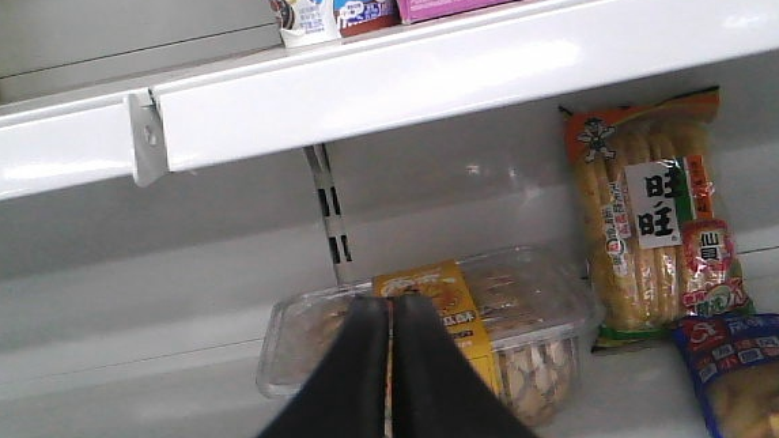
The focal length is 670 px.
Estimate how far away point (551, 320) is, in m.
0.456
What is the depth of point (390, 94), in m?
0.224
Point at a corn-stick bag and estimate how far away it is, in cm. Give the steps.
Position in the image: (658, 240)
Edge pixels: (639, 106), (673, 321)
Apparent size = sqrt((673 - 639)**2 + (321 - 106)**2) = 218 px
True size ~ 18.2 cm
Depth = focal length * true size / apparent size = 670 * 18.2 / 218 = 55.9 cm
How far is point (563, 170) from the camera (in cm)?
62.3
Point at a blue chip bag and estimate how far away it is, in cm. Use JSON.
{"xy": [756, 367], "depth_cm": 44.4}
